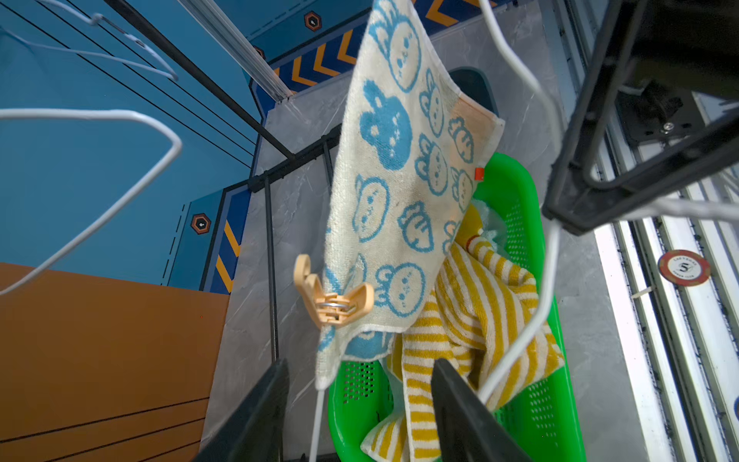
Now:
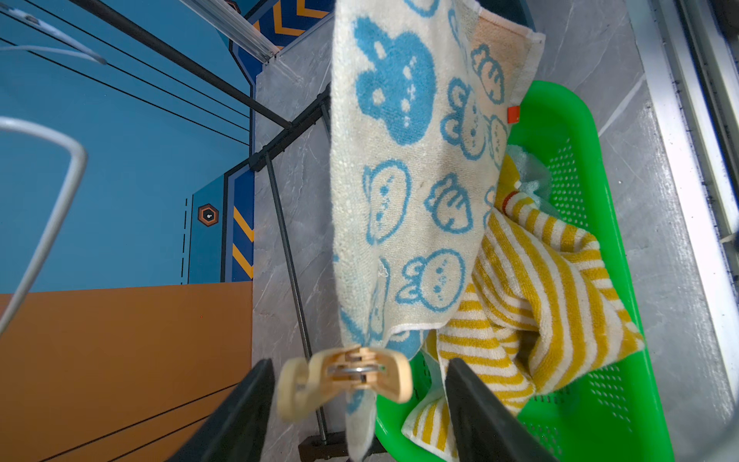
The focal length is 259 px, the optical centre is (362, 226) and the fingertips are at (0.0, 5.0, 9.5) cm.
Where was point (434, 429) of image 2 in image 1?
[392, 444]
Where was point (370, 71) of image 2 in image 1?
[371, 113]
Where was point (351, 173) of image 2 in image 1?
[349, 172]
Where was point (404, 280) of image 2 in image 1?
[376, 283]
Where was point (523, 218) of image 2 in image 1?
[481, 256]
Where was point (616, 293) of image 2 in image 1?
[546, 320]
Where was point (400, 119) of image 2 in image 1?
[388, 150]
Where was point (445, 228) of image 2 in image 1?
[412, 245]
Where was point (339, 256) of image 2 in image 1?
[332, 228]
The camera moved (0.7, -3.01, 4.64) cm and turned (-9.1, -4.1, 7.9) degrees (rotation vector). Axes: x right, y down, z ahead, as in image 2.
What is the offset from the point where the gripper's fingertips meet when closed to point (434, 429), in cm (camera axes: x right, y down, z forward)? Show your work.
In image 1: (392, 444)
Lens distortion: small
With the camera's turn undone = (392, 444) rotated by (9.1, 4.1, -7.9) degrees = (431, 377)
Disparity in y = 377 - 429 = -52 px
Pixels from centre = 377 - 226 = 151 px
Depth = (focal length * move down - pixels from centre * move ahead) / disparity = (259 * (-3.01) - 151 * 4.64) / (-52) = (-779.59 - 700.64) / (-52) = -1480.23 / (-52) = 28.5 cm
Right of the camera ≈ 8.0 cm
Down from the camera ≈ 20.9 cm
From the fingertips = (right, down, depth) - fingertips = (8.0, 20.9, 28.5) - (0.0, 5.0, 9.5) = (8.0, 15.9, 19.0) cm
Between the fingers? no
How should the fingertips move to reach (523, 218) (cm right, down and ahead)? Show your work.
In image 1: (481, 256)
Lens distortion: small, but non-square pixels can throw off triangulation
Depth by eye ≈ 26.5 cm
Right of the camera = (x - centre x) * depth / focal length = (523 - 362) * 26.5 / 259 = 16.5 cm
Down from the camera = (y - centre y) * depth / focal length = (218 - 226) * 26.5 / 259 = -0.8 cm
From the fingertips = (right, down, depth) - fingertips = (16.5, -0.8, 26.5) - (0.0, 5.0, 9.5) = (16.5, -5.8, 17.0) cm
Between the fingers? no
